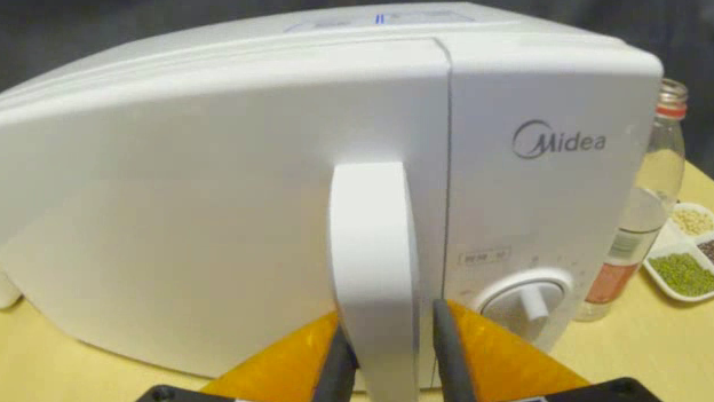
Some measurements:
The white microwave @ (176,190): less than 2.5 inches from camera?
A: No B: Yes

A

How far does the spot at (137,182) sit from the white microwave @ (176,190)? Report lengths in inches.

0.7 inches

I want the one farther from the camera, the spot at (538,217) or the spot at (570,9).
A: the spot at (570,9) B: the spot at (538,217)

A

